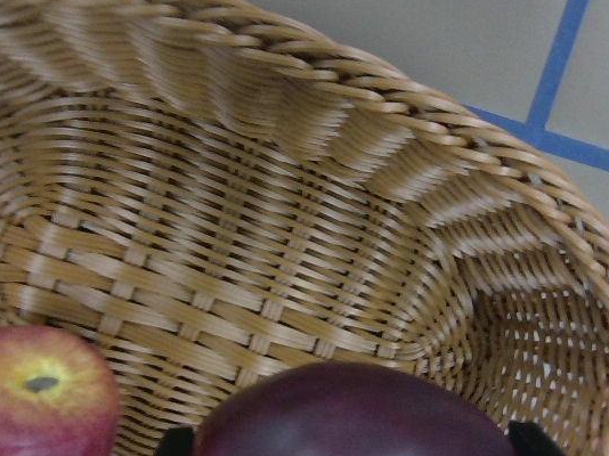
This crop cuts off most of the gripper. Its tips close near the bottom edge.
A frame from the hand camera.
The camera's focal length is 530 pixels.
Question: How far does the dark maroon apple at x=331, y=440 sit from the gripper fingertips, in m?
Answer: 0.026 m

